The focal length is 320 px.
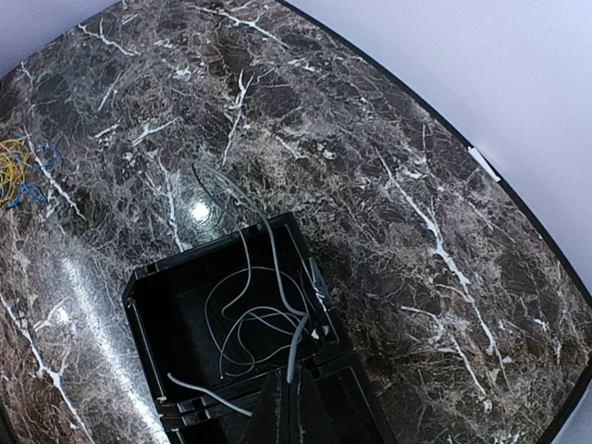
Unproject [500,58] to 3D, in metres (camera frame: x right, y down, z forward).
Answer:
(0.256, -0.196, 0.285)

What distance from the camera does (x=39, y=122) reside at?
1.333ft

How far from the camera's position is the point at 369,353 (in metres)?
0.287

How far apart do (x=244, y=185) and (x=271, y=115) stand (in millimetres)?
108

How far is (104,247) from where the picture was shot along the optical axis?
326 millimetres

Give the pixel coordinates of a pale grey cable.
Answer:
(293, 351)

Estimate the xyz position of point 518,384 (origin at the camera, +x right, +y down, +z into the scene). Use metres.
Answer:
(0.266, 0.186, 0.265)

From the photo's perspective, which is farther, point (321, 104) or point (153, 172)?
point (321, 104)

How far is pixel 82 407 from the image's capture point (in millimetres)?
255

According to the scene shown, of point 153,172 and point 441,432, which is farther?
point 153,172

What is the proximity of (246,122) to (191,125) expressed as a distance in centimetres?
7.4

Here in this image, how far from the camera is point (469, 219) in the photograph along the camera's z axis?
341 mm

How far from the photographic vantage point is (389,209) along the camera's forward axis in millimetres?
346

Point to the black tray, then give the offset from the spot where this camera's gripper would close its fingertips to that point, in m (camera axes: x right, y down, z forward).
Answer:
(208, 248), offset (-0.063, -0.032, 0.152)

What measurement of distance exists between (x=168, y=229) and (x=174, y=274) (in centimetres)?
9.4

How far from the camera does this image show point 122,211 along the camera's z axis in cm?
34.4

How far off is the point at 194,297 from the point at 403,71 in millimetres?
430

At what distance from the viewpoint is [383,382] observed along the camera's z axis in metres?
0.276

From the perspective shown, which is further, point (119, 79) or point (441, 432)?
point (119, 79)
